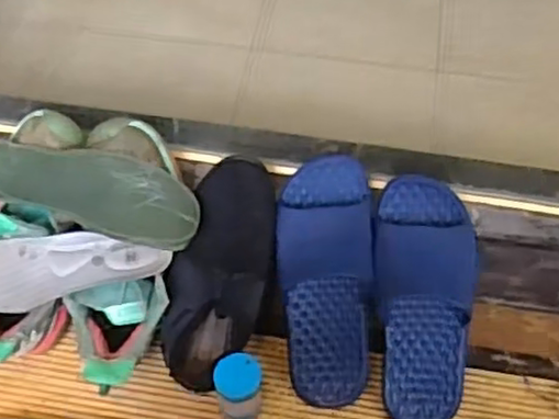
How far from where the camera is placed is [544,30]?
4.034 ft

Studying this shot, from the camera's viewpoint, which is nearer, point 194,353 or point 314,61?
point 194,353

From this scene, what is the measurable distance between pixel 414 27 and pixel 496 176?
0.489 meters

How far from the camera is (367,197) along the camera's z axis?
824 millimetres

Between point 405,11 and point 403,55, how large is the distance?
11.7 cm

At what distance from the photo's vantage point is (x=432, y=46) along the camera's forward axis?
1236 mm

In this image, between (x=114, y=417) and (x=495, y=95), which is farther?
(x=495, y=95)

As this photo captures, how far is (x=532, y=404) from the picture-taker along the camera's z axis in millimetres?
860

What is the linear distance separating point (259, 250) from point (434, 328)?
0.210 m

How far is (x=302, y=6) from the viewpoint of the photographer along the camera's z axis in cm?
130.4

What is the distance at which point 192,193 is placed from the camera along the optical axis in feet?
2.677

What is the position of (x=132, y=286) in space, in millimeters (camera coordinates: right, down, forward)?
(-158, 83, 807)

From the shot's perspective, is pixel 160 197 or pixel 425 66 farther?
pixel 425 66

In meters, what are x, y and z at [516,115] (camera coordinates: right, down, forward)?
(0.357, -0.141, 1.135)

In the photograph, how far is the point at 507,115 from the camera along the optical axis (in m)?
1.135

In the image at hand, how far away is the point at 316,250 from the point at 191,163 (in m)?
0.188

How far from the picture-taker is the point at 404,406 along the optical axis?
834mm

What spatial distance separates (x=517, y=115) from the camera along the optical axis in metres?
1.135

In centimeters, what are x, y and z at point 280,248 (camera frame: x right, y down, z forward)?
(0.1, 4.2, 81.3)

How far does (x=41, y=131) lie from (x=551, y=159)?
0.711 meters

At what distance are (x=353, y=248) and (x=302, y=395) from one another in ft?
0.594
